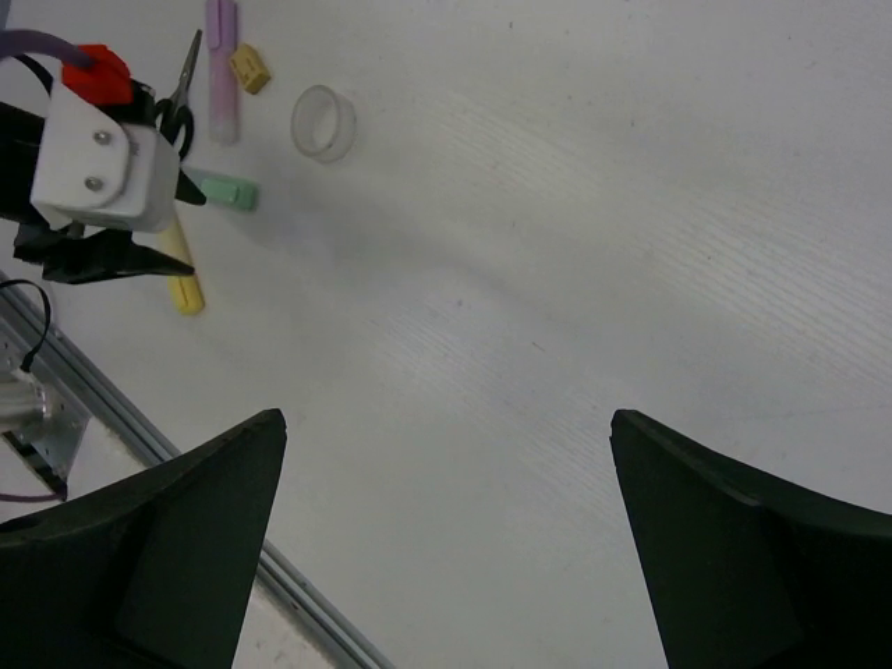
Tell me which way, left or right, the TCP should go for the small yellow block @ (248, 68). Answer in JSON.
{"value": "left"}
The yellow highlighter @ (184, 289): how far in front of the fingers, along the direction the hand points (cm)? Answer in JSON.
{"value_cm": 27.3}
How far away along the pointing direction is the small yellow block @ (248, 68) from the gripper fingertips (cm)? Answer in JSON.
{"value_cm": 37.5}
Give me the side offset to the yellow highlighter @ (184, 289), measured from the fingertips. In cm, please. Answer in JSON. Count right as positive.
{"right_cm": -23.2}
